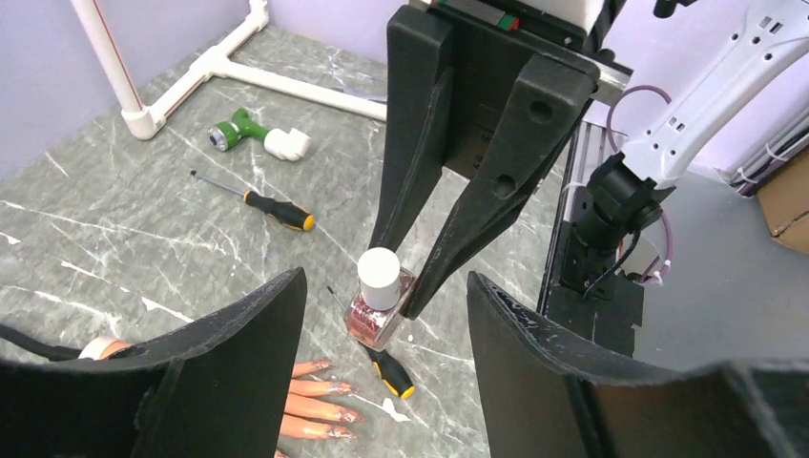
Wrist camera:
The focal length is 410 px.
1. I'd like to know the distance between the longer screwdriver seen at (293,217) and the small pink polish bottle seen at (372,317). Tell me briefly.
I get 15.0 inches.
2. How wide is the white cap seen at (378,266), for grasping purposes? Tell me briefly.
roughly 0.6 inches
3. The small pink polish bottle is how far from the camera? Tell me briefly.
6.8 inches or so.
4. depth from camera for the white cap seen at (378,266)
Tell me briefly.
5.9 inches, roughly.
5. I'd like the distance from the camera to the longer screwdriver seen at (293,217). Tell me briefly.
Estimated at 20.8 inches.
